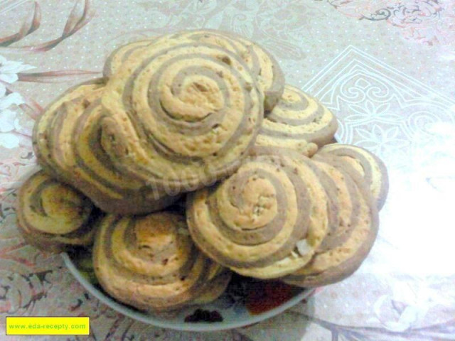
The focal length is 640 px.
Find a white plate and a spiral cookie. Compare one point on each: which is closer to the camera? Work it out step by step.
White plate: pixel (224, 308), depth ≈ 40.9 cm
Spiral cookie: pixel (180, 115), depth ≈ 36.9 cm
Comparison: 36.9 < 40.9
Closer to the camera: spiral cookie
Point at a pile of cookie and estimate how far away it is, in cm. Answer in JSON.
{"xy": [199, 175], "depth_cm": 37.4}
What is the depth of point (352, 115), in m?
0.576
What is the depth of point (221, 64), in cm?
39.0
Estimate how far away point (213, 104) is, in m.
0.375
